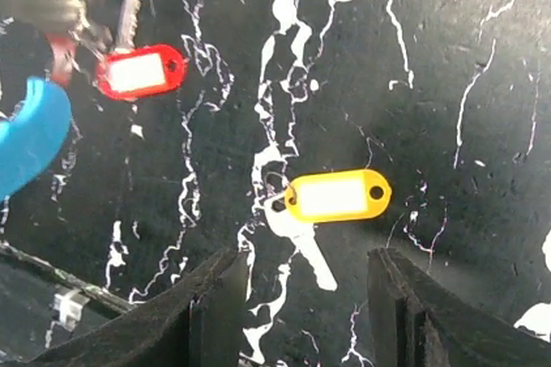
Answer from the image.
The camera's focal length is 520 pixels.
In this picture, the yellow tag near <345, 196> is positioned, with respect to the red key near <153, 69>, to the right.
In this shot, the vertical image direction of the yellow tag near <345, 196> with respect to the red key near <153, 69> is down.
